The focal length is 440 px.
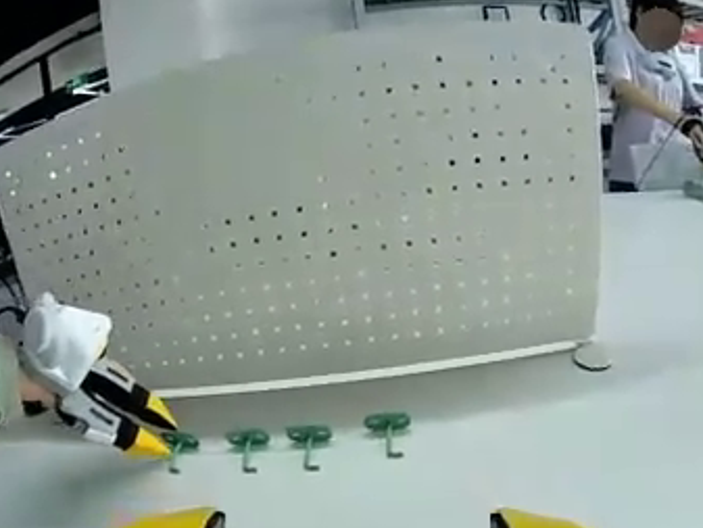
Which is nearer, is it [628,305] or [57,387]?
[57,387]

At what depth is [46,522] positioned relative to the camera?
12.11 inches

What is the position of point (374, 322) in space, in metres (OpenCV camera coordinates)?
(0.025, 0.063, 0.475)

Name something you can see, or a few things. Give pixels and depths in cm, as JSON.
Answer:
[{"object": "tall white perforated mounting plate", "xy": [324, 213], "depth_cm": 43.7}]

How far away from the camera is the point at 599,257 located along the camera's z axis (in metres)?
0.443

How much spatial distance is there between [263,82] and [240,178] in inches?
3.88

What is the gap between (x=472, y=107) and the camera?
40.0 cm

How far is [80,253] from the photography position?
1.494 feet

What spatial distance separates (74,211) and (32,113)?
161.74 inches

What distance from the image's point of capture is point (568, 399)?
15.56 inches

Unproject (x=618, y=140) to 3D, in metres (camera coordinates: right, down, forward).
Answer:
(0.971, -0.475, 1.367)

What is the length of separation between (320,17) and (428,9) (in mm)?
699

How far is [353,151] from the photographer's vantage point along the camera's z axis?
416 mm

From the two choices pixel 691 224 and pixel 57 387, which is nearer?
pixel 57 387

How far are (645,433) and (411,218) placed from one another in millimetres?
312

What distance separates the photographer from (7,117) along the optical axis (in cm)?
320.8

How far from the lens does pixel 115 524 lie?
311 mm

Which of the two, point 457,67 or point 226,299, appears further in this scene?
point 226,299
